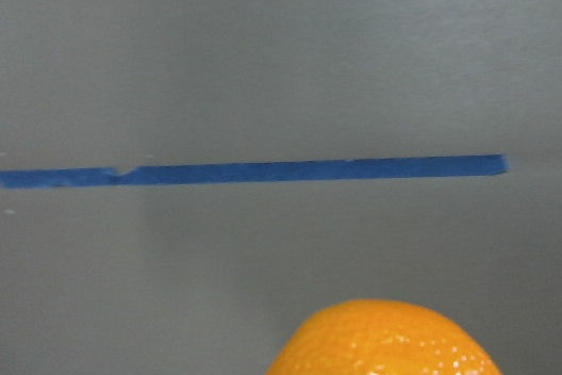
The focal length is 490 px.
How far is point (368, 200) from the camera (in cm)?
24.1
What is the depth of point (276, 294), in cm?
23.8
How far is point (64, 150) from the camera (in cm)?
26.3
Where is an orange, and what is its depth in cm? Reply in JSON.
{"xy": [367, 365], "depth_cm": 15.1}
